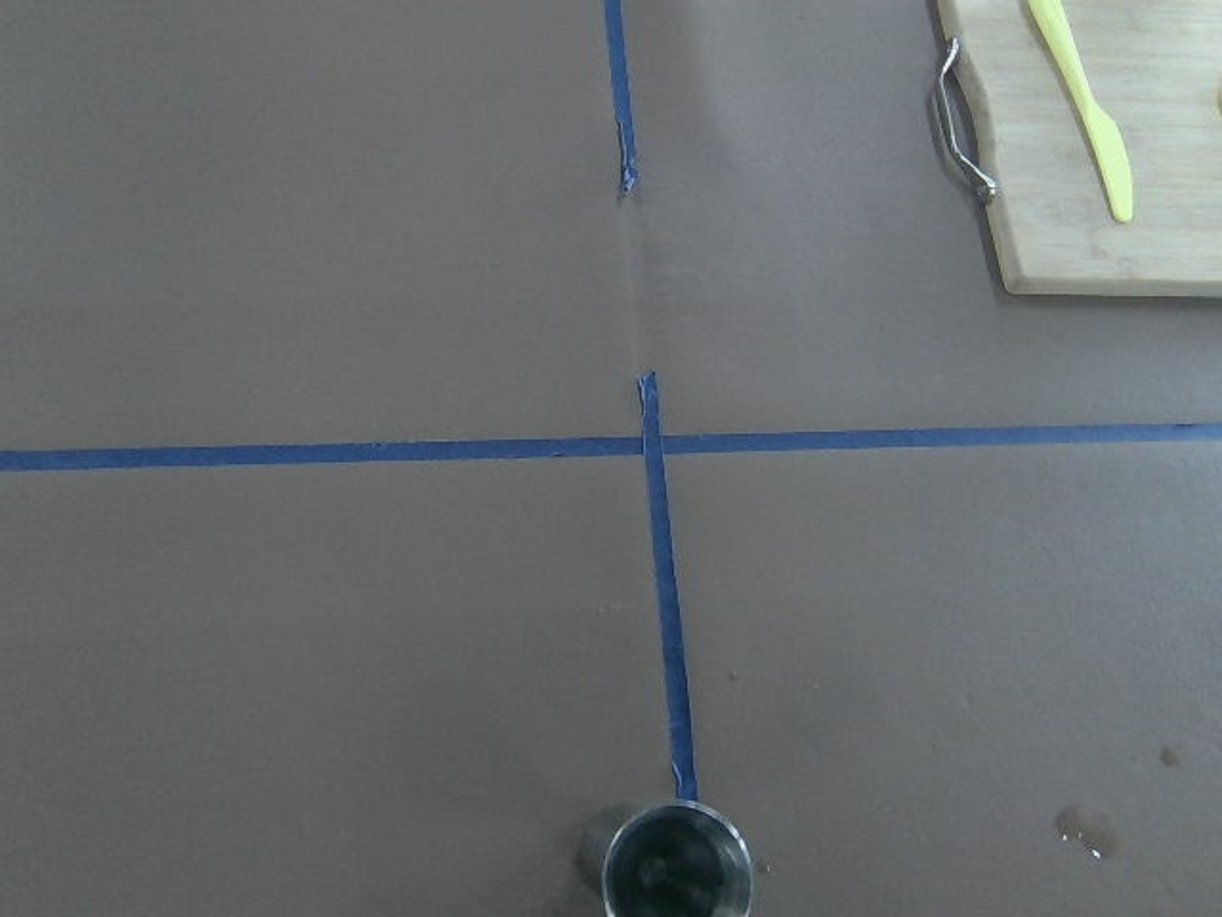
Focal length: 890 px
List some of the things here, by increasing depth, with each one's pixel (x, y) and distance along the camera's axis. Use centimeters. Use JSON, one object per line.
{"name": "yellow plastic knife", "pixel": [1106, 140], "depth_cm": 52.8}
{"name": "wooden cutting board", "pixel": [1154, 65], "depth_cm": 55.9}

